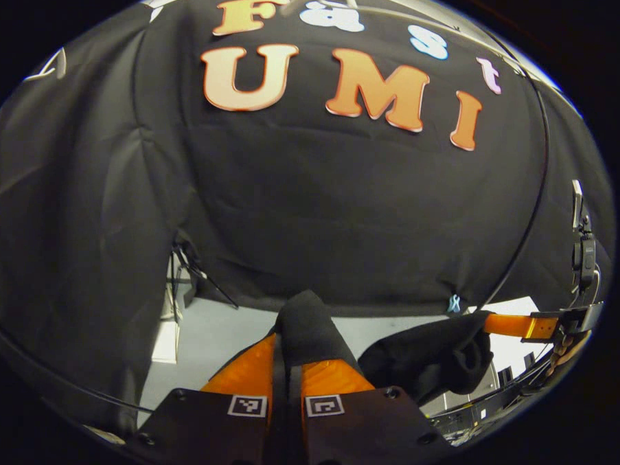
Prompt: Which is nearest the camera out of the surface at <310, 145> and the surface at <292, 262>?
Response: The surface at <310, 145>.

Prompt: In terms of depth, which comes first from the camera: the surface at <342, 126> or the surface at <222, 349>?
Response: The surface at <342, 126>.

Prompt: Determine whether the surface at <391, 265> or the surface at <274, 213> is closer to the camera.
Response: The surface at <274, 213>.

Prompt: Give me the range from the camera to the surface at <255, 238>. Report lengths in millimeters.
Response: ~981 mm.

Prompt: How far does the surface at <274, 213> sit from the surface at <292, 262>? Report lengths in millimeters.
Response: ~307 mm.

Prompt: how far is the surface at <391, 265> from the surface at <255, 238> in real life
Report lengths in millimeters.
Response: ~704 mm.

